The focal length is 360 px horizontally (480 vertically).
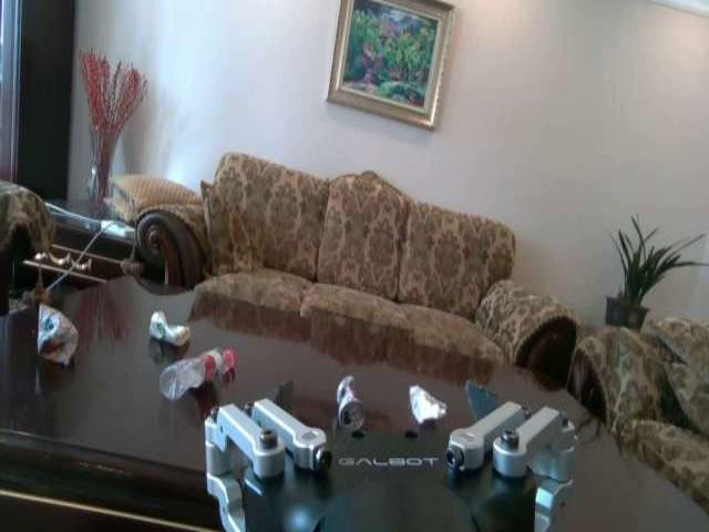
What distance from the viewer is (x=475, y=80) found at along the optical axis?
2606mm

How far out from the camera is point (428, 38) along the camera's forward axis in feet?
8.37

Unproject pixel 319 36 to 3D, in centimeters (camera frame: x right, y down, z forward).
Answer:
(-27.3, -126.2, 256.4)

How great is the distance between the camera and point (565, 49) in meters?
2.59

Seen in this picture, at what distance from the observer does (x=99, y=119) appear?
237.7cm

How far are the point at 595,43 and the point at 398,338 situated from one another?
240.8cm

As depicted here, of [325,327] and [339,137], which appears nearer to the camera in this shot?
[325,327]

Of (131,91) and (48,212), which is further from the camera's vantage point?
(131,91)

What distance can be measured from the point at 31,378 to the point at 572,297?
9.977 ft

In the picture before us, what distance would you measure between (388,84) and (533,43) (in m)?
1.07

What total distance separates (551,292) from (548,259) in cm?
18.3

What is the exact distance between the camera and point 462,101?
262.0 cm

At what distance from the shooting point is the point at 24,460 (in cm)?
57.3

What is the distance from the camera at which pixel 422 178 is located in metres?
2.67

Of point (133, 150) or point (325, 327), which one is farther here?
point (133, 150)

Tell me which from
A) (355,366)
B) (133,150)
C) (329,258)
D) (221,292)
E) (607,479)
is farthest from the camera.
(133,150)

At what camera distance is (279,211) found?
2358mm

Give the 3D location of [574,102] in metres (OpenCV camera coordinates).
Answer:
(1.590, -0.933, 2.629)

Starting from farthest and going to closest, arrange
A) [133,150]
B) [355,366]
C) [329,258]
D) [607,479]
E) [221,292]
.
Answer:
[133,150], [329,258], [221,292], [355,366], [607,479]

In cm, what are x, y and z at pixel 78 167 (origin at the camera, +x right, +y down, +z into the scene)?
(-205.7, -57.3, 263.0)

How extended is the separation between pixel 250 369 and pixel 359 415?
321 millimetres

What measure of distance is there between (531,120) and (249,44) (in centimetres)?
208.1

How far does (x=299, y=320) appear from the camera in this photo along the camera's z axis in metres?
1.37
